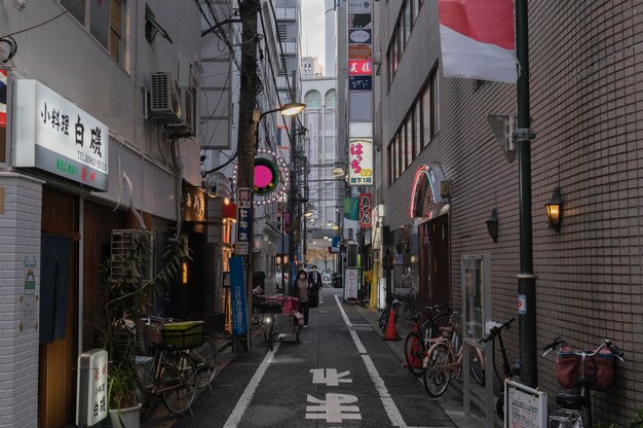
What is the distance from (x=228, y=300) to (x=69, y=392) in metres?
11.6

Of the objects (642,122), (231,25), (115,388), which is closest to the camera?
(642,122)

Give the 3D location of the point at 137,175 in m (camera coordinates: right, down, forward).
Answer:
(-3.24, -0.68, 11.09)

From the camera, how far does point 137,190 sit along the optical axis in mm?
11062

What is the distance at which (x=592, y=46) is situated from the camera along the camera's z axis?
6406 millimetres

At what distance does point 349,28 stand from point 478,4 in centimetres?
3034

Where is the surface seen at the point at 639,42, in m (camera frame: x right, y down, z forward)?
(2.82, -1.52, 5.59)

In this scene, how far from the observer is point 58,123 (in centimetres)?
645

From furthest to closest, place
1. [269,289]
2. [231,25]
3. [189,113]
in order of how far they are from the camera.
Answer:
[269,289] → [231,25] → [189,113]

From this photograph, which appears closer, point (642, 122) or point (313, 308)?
point (642, 122)

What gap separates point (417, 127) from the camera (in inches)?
771

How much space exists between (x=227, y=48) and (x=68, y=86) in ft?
43.4

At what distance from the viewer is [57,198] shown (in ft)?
25.0

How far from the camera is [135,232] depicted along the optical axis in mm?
8039

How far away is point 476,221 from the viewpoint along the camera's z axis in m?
11.9

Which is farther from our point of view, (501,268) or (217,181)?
(217,181)

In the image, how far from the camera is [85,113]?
24.1 feet

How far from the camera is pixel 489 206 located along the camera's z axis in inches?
429

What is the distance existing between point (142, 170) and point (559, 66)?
289 inches

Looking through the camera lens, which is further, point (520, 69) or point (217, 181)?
point (217, 181)

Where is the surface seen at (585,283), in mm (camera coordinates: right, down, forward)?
(2767, 725, 6594)

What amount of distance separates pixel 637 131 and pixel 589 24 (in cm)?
151

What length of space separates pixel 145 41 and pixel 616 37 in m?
8.83
